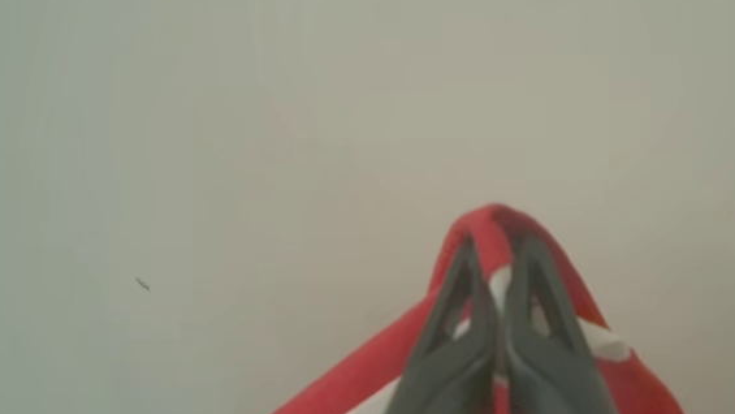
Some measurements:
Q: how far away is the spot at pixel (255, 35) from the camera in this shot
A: The image puts the spot at pixel (255, 35) at a depth of 32.3 cm.
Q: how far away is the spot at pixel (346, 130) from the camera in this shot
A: The image puts the spot at pixel (346, 130) at a depth of 29.7 cm.
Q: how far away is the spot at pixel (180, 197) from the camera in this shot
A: The image puts the spot at pixel (180, 197) at a depth of 42.0 cm.
